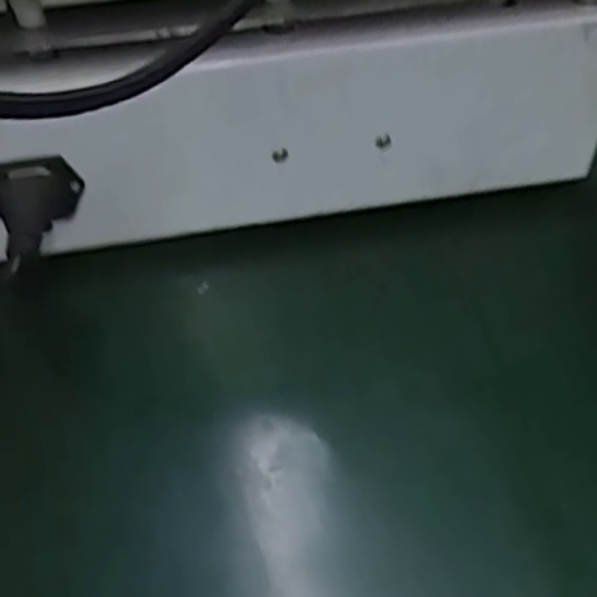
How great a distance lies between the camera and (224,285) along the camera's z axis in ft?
1.35

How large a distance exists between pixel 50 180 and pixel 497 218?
0.708ft

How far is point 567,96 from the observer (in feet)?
1.31

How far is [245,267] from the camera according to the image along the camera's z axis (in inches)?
16.22

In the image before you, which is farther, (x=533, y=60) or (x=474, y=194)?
(x=474, y=194)

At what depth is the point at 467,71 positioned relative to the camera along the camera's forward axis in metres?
0.38

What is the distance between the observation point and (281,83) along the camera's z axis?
35.8 centimetres

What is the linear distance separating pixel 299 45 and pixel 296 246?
101mm

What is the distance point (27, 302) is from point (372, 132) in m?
0.17

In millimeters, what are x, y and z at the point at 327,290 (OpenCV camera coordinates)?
(14, -4, 419)

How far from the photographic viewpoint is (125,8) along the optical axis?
32.7cm

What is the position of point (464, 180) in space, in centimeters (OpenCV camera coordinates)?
(7.9, -5.7, 41.9)

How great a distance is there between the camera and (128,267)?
0.40m

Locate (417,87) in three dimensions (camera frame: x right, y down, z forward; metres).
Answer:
(0.051, -0.091, 0.375)

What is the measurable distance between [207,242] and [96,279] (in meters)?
0.06

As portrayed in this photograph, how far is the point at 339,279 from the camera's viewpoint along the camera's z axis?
1.376ft

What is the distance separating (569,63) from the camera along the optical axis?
1.275 ft

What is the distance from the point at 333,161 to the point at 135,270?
10.6 centimetres

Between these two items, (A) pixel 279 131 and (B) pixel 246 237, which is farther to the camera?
(B) pixel 246 237

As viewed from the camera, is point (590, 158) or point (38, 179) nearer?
point (38, 179)

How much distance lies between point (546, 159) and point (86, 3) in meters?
0.23
